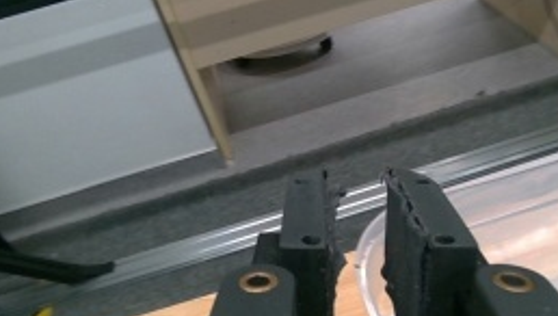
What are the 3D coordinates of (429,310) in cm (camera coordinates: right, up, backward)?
(2.5, -2.5, -7.5)

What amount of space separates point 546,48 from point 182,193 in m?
1.312

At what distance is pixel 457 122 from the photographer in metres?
1.406

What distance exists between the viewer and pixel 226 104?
1.769m

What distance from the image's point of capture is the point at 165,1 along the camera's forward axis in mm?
1184

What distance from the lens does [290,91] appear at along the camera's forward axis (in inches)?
68.45

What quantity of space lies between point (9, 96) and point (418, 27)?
144.6cm

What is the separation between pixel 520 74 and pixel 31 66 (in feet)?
4.693

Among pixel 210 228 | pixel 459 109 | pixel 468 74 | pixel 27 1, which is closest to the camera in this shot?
pixel 27 1

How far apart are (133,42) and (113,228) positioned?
546 mm

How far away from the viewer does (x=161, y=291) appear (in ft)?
3.943

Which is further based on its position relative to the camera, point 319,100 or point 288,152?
point 319,100

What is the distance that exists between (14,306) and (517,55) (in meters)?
1.727

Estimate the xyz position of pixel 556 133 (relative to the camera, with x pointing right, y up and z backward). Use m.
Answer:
(0.781, 0.070, -1.269)

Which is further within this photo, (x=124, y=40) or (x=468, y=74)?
(x=468, y=74)

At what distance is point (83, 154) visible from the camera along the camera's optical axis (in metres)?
1.371

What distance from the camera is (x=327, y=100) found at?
1.641m

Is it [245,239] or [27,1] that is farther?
[245,239]

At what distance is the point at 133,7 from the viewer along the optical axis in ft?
3.810

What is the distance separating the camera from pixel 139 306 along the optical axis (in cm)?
117.4

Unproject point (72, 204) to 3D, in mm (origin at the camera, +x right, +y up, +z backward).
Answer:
(-622, -143, -1457)

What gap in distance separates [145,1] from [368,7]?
0.589 m

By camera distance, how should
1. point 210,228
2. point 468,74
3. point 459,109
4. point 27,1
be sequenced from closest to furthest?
point 27,1
point 210,228
point 459,109
point 468,74
